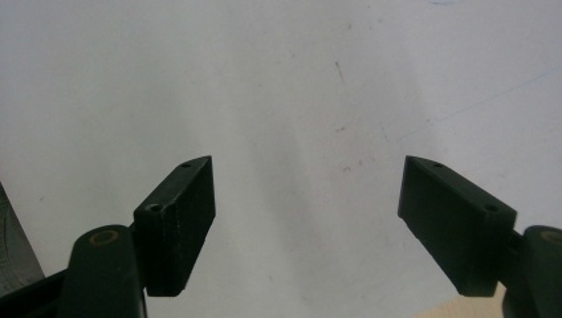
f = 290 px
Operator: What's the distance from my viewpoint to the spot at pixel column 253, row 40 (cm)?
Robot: 19.3 cm
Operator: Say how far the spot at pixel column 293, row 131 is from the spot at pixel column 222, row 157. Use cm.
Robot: 5.1 cm
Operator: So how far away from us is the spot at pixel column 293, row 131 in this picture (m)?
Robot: 0.195 m
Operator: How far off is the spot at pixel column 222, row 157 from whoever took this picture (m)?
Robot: 0.194 m
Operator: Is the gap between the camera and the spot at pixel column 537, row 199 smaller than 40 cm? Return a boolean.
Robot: true
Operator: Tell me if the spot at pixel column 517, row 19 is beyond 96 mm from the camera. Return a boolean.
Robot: true
